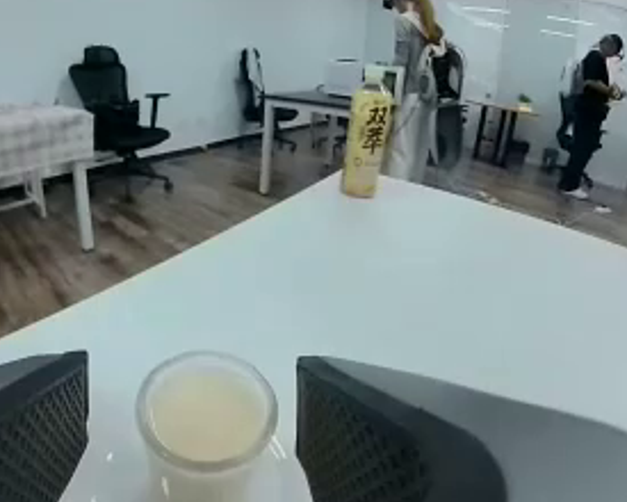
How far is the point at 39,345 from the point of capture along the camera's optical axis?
20.1 cm

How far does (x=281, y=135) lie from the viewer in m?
4.318

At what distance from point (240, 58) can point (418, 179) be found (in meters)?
2.312

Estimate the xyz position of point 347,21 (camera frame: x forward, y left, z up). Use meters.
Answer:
(4.899, -0.759, 3.522)

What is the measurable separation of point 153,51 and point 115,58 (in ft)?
1.641

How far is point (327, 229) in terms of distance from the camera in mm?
455

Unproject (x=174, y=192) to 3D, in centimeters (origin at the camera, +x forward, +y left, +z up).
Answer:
(236.2, 100.5, 41.7)

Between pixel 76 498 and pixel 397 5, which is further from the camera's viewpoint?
pixel 397 5

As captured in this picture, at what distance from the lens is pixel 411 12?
75.34 inches

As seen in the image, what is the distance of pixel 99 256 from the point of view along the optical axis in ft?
4.949

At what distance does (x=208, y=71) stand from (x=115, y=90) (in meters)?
1.183

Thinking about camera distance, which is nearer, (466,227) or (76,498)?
(76,498)

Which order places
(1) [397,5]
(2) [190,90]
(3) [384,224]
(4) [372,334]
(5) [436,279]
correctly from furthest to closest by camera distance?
(2) [190,90]
(1) [397,5]
(3) [384,224]
(5) [436,279]
(4) [372,334]

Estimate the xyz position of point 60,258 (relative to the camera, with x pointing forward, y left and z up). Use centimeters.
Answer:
(139.7, 122.4, -8.3)

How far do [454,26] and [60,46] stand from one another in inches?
200.52

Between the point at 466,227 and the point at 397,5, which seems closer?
the point at 466,227

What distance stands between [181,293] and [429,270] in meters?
0.274

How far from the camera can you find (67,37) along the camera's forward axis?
1.712 meters

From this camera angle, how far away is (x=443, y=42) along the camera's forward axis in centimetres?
195.3

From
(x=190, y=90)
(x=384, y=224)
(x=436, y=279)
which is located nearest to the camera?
(x=436, y=279)

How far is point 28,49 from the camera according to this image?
4.936 ft

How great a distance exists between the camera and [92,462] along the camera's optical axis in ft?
0.510

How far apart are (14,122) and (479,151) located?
5.084 meters
